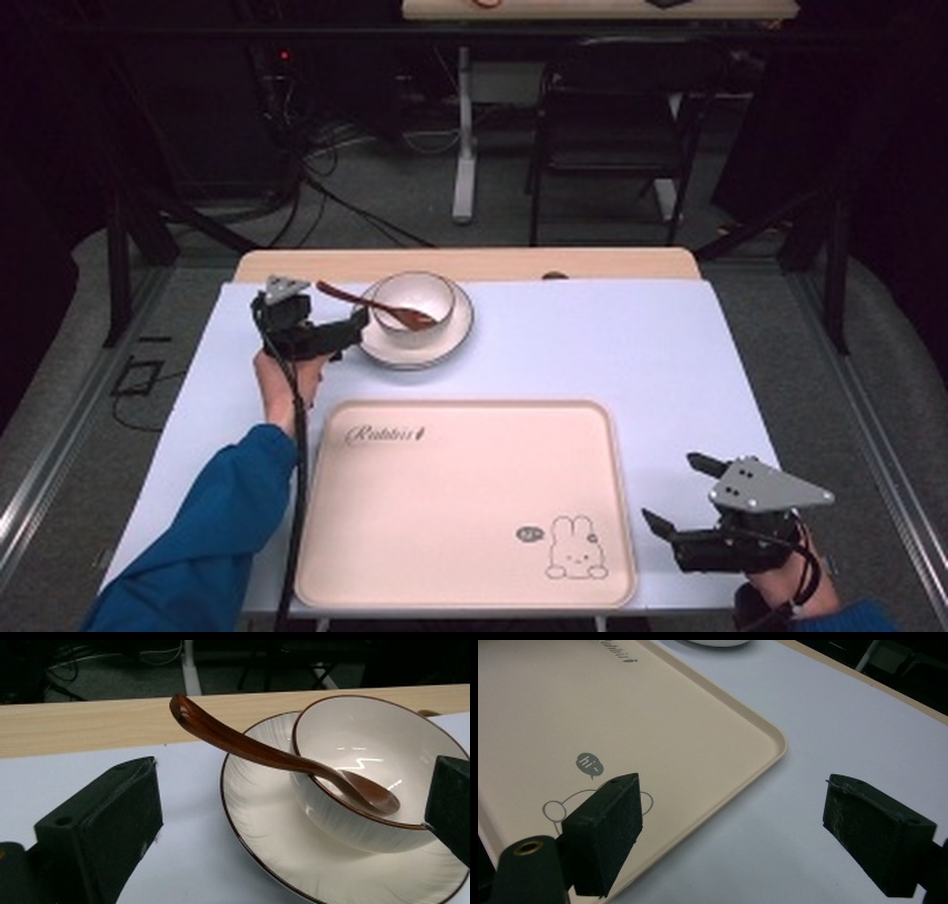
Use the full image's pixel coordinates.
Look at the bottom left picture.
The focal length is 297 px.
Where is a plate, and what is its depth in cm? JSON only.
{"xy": [272, 830], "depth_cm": 20.5}
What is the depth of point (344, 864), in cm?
19.5
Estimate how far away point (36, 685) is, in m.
1.105
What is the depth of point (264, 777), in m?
0.234
